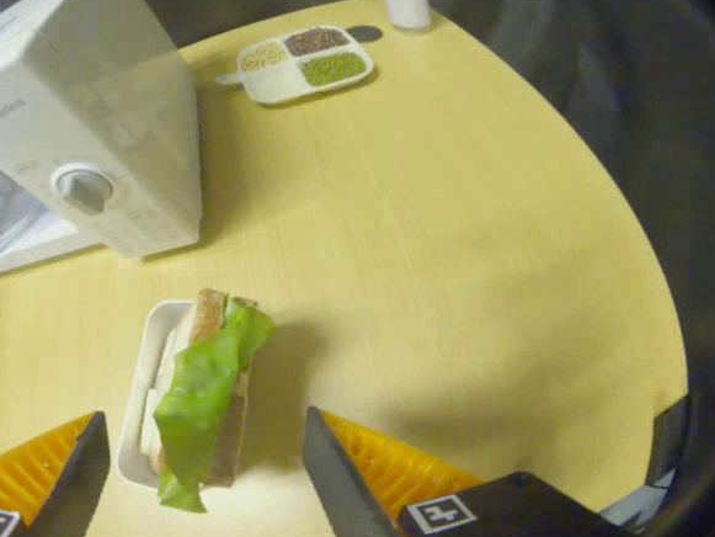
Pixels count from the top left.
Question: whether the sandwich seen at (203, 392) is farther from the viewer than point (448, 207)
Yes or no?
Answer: No.

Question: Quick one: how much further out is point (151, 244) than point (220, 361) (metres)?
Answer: 0.138 metres.

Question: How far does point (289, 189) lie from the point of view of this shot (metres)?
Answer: 0.345 metres.

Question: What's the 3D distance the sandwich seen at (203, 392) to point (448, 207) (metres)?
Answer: 0.249 metres.

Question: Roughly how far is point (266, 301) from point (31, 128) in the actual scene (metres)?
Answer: 0.219 metres.

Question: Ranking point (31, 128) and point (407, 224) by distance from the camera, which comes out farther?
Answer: Point (407, 224).

